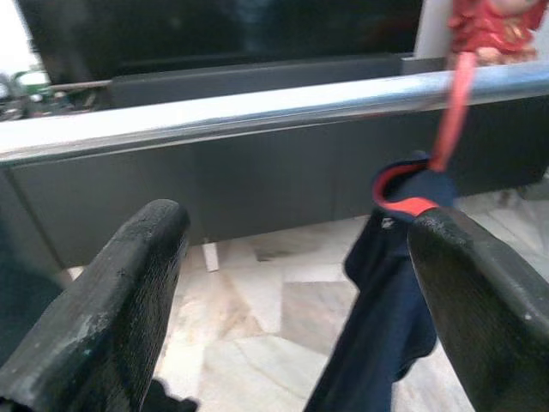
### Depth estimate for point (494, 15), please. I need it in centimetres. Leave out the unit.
99.8

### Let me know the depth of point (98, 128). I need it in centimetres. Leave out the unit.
16.8

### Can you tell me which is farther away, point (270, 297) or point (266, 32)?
point (270, 297)

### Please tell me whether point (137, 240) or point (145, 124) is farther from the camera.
point (145, 124)

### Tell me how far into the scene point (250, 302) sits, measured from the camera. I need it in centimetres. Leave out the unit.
108.7

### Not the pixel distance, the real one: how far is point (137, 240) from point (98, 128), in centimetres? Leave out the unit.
11.8

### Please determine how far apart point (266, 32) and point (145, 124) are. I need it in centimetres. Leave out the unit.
89.0

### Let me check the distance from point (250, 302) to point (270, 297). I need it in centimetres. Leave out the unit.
6.4

